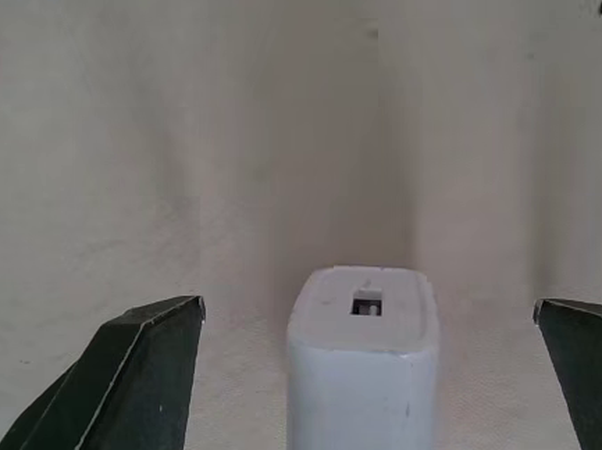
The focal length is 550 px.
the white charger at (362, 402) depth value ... 0.07 m
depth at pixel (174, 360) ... 0.09 m
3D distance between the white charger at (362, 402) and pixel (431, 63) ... 0.06 m
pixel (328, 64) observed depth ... 0.10 m
